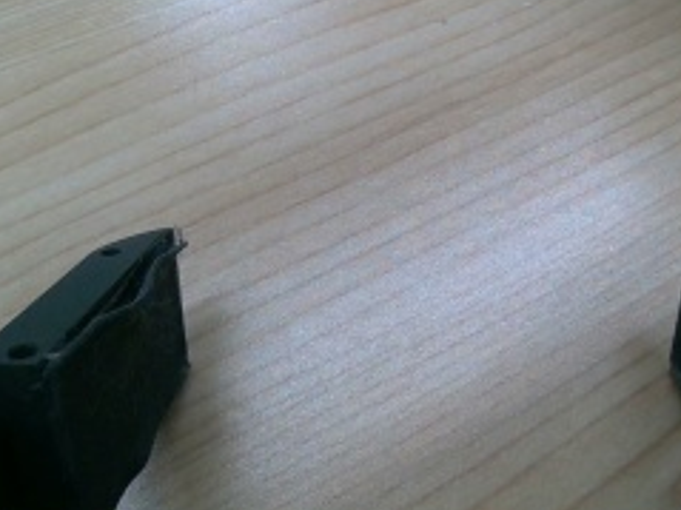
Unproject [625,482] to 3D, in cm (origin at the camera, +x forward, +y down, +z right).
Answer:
(9.3, 3.5, 4.4)

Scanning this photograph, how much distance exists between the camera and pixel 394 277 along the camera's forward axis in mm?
110

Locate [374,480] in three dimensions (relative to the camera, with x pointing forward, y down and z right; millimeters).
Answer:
(96, 35, 5)

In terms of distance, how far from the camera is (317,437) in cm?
9.9

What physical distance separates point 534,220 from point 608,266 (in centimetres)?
1.5

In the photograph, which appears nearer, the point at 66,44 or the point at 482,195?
the point at 482,195

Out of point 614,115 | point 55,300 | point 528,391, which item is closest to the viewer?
point 55,300

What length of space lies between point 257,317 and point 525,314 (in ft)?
0.15

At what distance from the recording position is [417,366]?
0.10 meters

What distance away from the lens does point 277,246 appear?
114 mm

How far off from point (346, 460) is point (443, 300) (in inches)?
1.24

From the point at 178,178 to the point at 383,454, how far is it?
0.06 metres

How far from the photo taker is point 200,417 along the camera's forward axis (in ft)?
0.33

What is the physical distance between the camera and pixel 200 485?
0.10 meters

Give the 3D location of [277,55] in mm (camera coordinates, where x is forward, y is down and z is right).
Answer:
(134, -43, -13)

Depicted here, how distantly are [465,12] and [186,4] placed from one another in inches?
2.48

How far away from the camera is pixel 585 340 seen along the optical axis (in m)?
0.10

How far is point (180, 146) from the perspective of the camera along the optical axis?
12.4cm

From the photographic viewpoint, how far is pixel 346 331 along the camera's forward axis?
106 millimetres

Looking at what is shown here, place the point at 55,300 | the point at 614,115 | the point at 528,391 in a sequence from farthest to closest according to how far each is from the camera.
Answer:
the point at 614,115 > the point at 528,391 > the point at 55,300

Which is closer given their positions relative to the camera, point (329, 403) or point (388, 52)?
point (329, 403)

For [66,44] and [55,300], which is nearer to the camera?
[55,300]

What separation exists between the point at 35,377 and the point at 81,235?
5.9 centimetres
